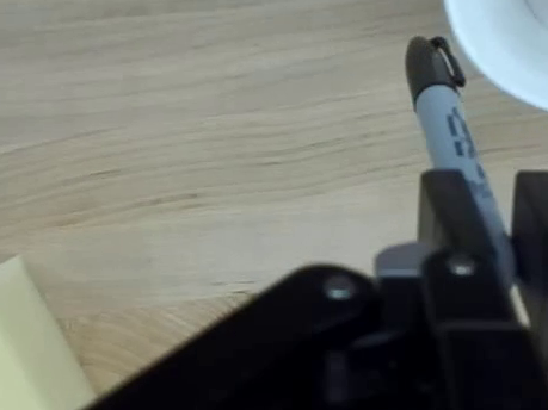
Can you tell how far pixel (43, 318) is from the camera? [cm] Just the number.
40.4

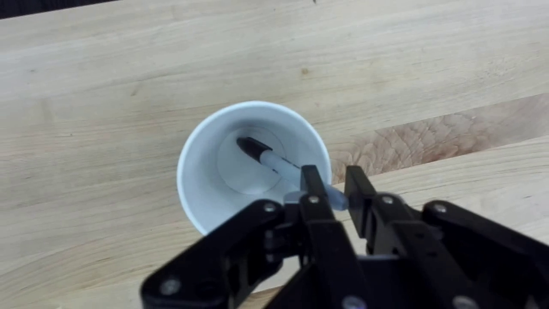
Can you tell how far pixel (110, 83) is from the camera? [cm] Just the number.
26.5

